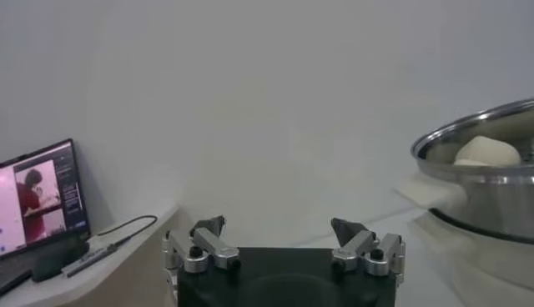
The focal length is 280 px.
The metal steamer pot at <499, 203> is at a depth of 25.6 centimetres.
